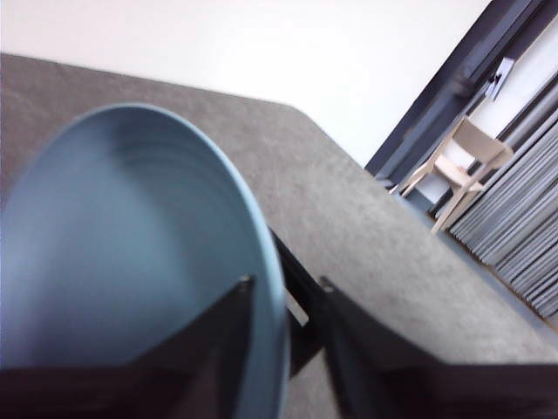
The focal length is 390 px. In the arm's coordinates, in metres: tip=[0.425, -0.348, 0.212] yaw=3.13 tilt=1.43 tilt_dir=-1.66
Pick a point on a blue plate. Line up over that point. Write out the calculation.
Blue plate: at (132, 223)
Spot straight below the gripper: (285, 290)
Offset right in the picture ≈ -0.059 m
Offset up in the picture ≈ 0.059 m
Picture right, in the arm's axes = (cos(yaw), sin(yaw)) = (cos(3.13), sin(3.13)) = (-1.000, 0.012)
Picture up, in the arm's axes = (-sin(yaw), cos(yaw)) = (-0.012, -1.000)
Move = offset right × picture right + offset up × picture up = -0.059 × (-1.000, 0.012) + 0.059 × (-0.012, -1.000) = (0.058, -0.060) m
New position = tip + move = (0.425, -0.348) + (0.058, -0.060) = (0.483, -0.408) m
Length of the move = √(0.058² + (-0.060)²) = 0.083 m
Lined up before moving (within 0.02 m)? 0.083 ≥ 0.02, so no
